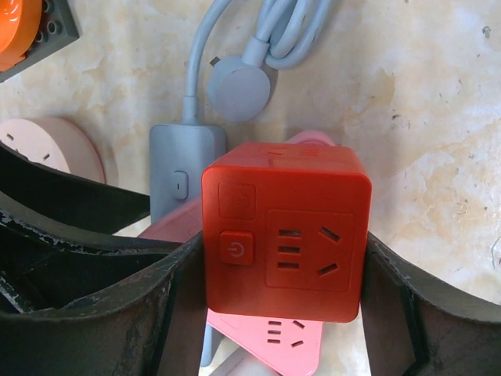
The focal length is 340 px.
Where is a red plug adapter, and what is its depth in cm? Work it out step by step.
Pixel: (285, 192)
Edges: (203, 226), (366, 235)
Span in pixels = √((366 - 203)² + (235 - 226)²) = 163 px
True span ≈ 5.7 cm
Depth = focal length × true span / span in pixels = 340 × 5.7 / 163 = 11.9 cm
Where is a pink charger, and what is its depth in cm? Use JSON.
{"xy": [280, 340], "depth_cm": 19.2}
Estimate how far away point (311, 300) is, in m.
0.12
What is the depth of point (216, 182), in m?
0.12
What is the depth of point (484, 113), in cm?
17.8
